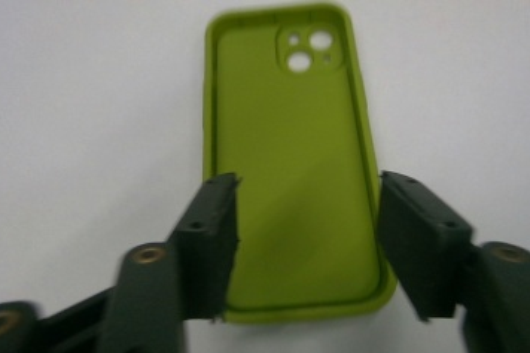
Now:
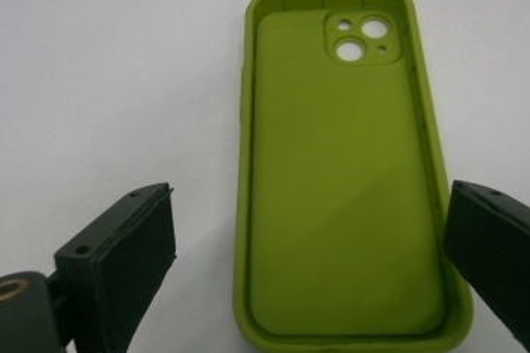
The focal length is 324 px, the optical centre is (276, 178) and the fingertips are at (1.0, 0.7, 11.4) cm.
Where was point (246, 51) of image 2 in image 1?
[207, 67]
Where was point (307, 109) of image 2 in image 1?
[262, 116]
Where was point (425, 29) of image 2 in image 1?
[363, 37]
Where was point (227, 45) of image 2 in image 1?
[190, 62]
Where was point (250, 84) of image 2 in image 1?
[212, 95]
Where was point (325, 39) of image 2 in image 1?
[277, 52]
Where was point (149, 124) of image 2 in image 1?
[126, 136]
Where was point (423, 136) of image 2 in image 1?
[360, 134]
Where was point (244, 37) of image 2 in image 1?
[205, 55]
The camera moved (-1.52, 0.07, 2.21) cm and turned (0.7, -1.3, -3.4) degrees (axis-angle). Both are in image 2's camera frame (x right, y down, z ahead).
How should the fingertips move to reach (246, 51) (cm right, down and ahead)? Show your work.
Match in image 1: (207, 67)
Lens distortion: small
Without the rotation = (207, 67) rotated by (-0.7, 1.3, 3.4) degrees = (221, 68)
Shift in x = 221 - 246 = -25 px
Pixels from centre = 221 - 276 = -55 px
Depth = (focal length * move right - pixels from centre * move ahead) / shift = (324 * (-1.52) - (-55) * 2.21) / (-25) = (-492.48 - (-121.55)) / (-25) = -370.93 / (-25) = 14.8 cm
Right of the camera = (x - centre x) * depth / focal length = (246 - 276) * 14.8 / 324 = -1.4 cm
Down from the camera = (y - centre y) * depth / focal length = (51 - 178) * 14.8 / 324 = -5.8 cm
From the fingertips = (right, down, depth) - fingertips = (-1.4, -5.8, 14.8) - (1.0, 0.7, 11.4) = (-2.4, -6.5, 3.4) cm
Would the fingertips close on that exact spot? no
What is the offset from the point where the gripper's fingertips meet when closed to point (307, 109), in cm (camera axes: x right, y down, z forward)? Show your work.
Match in image 1: (262, 116)
Lens distortion: small
Without the rotation = (262, 116) rotated by (-0.7, 1.3, 3.4) degrees = (273, 120)
Shift in x = 273 - 307 = -34 px
Pixels from centre = 273 - 276 = -3 px
Depth = (focal length * move right - pixels from centre * move ahead) / shift = (324 * (-1.52) - (-3) * 2.21) / (-34) = (-492.48 - (-6.63)) / (-34) = -485.85 / (-34) = 14.3 cm
Right of the camera = (x - centre x) * depth / focal length = (307 - 276) * 14.3 / 324 = 1.4 cm
Down from the camera = (y - centre y) * depth / focal length = (109 - 178) * 14.3 / 324 = -3.0 cm
From the fingertips = (right, down, depth) - fingertips = (1.4, -3.0, 14.3) - (1.0, 0.7, 11.4) = (0.4, -3.7, 2.9) cm
Would the fingertips close on that exact spot? no
